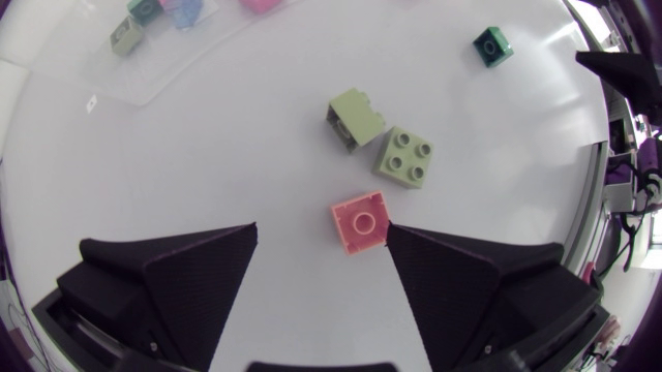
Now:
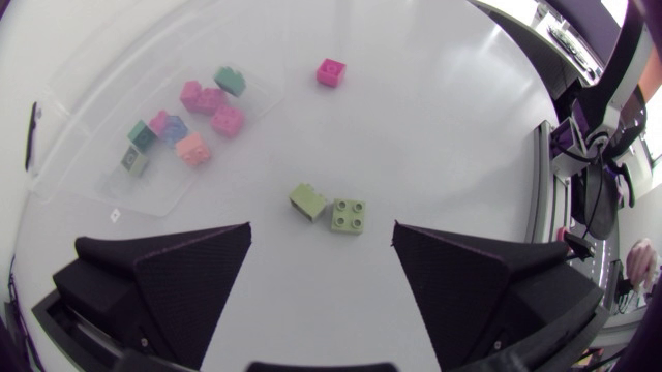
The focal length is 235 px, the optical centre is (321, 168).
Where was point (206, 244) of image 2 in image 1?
on the gripper
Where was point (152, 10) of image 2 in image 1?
out of view
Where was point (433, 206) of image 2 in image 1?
[499, 179]
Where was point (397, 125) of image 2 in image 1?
[480, 65]
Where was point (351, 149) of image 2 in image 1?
[423, 69]
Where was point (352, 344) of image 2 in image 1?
[355, 331]
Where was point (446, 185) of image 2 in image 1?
[515, 160]
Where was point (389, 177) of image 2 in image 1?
[462, 123]
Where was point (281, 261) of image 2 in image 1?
[292, 200]
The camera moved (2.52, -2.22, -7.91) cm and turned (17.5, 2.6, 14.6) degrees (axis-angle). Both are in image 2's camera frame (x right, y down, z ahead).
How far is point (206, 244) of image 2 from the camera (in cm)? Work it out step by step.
In image 1: it moves with the camera, so can't triangulate
Depth by eye ≈ 6.8 cm
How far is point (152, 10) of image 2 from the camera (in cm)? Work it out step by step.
In image 1: out of view, so can't triangulate
Depth by eye ≈ 37.9 cm
